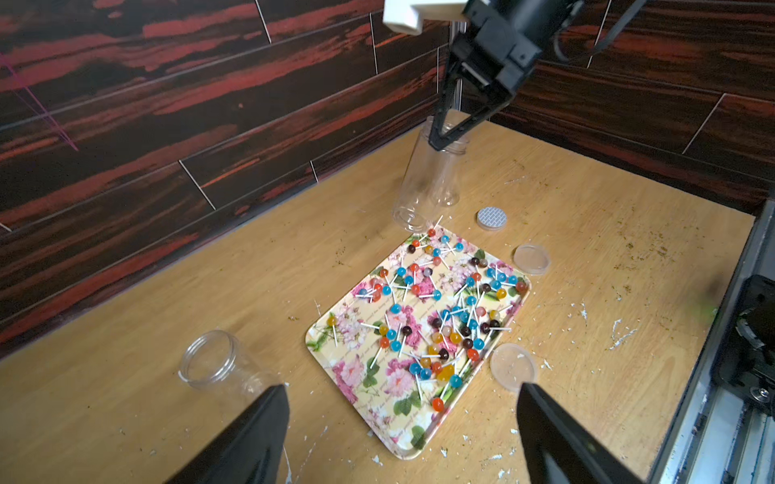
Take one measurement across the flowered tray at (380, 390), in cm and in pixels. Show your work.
True span: about 29.9 cm
Edge pixels: (354, 406), (469, 242)
Apparent span = sqrt((469 - 354)^2 + (406 - 242)^2) = 200 px
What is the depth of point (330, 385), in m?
0.36
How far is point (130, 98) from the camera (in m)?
0.39
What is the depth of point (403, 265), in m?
0.47
